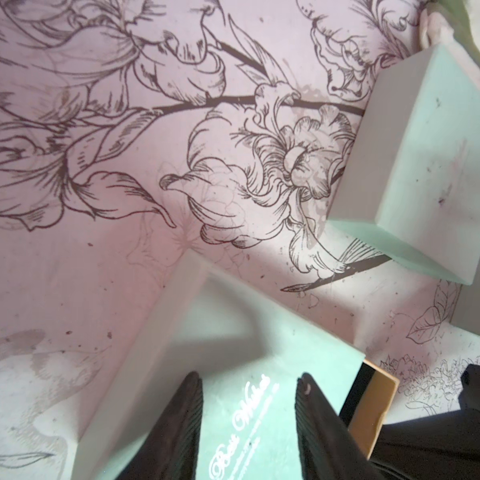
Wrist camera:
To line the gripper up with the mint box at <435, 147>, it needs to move 3.7 inches to the right.
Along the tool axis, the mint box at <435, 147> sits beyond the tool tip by 3.1 inches.
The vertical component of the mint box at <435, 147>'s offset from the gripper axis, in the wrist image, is 2.5 inches up.
